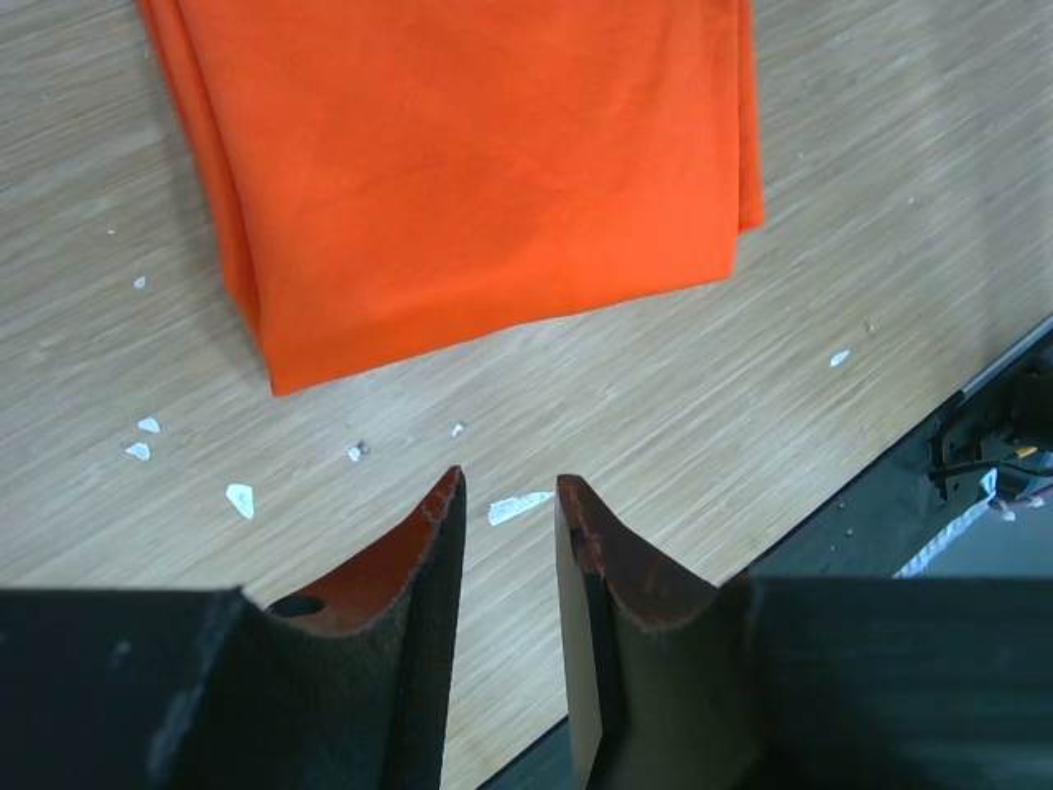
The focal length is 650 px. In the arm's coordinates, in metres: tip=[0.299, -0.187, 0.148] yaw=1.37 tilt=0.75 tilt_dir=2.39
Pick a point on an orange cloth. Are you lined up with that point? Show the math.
Orange cloth: pixel (433, 173)
Where the gripper would land if lowered straight down: (381, 374)
Gap right in the picture ≈ 0.019 m
Gap up in the picture ≈ 0.074 m
Picture right, in the arm's axes = (cos(yaw), sin(yaw)) = (cos(1.37), sin(1.37)) = (0.199, 0.980)
Picture up, in the arm's axes = (-sin(yaw), cos(yaw)) = (-0.980, 0.199)
Move = gap right × picture right + gap up × picture up = 0.019 × (0.199, 0.980) + 0.074 × (-0.980, 0.199) = (-0.069, 0.033) m
New position = tip + move = (0.299, -0.187) + (-0.069, 0.033) = (0.230, -0.154) m
Distance to move = √((-0.069)² + 0.033²) = 0.076 m
Lined up (within 0.02 m)? 0.076 ≥ 0.02, so no
